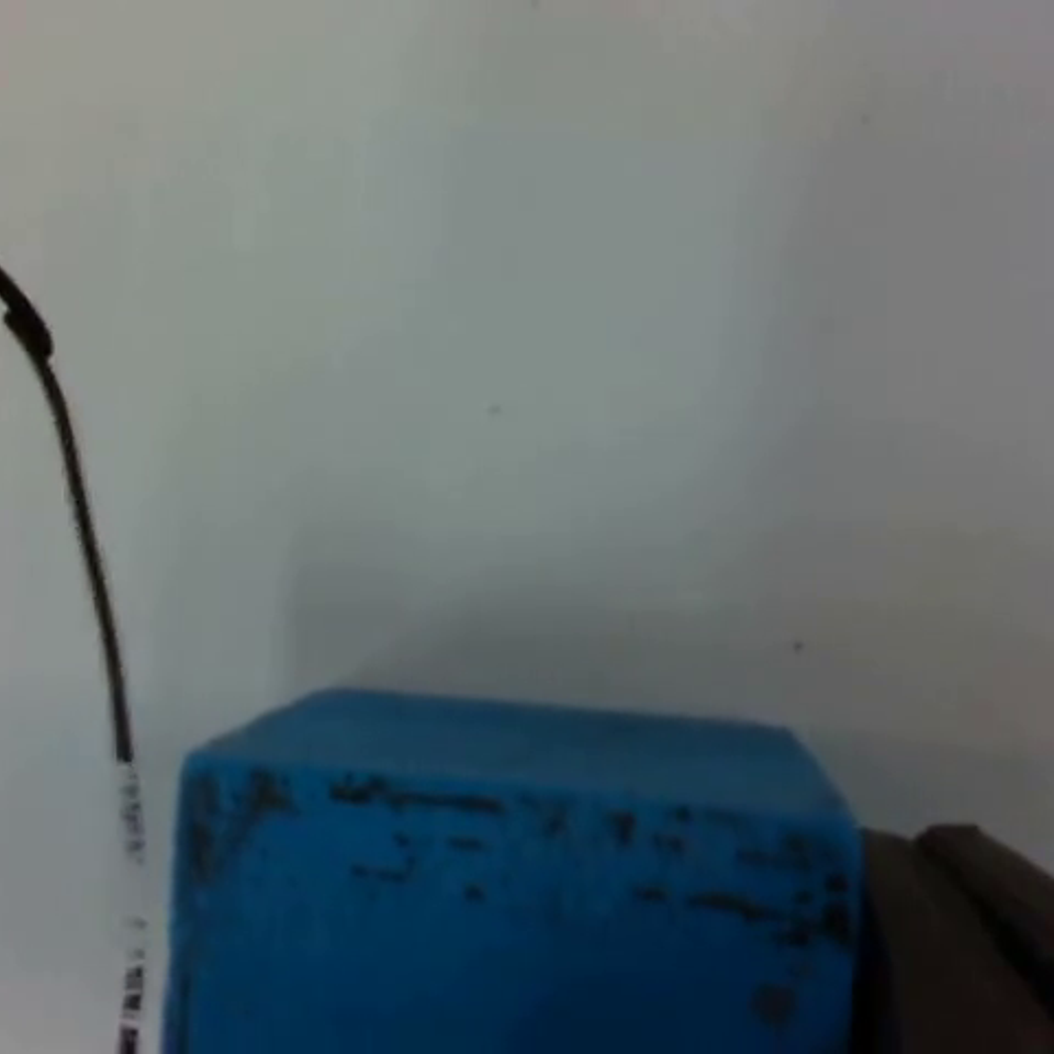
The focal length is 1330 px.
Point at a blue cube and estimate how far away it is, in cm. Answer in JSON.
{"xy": [506, 881], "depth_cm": 9.6}
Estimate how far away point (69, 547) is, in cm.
15.7
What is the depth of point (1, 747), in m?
0.16
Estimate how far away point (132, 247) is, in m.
0.15
